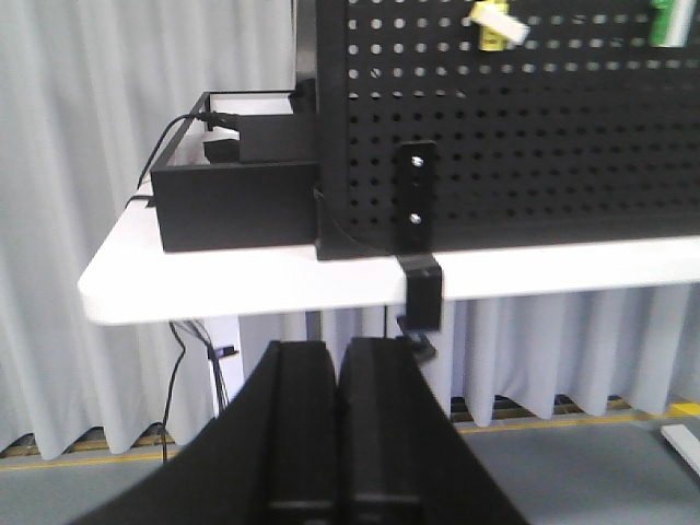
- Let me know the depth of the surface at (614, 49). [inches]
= 15.2
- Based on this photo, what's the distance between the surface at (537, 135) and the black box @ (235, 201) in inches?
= 9.5
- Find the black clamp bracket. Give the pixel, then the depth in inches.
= (418, 246), 16.9 inches
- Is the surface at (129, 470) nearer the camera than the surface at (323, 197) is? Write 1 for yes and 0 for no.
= 0
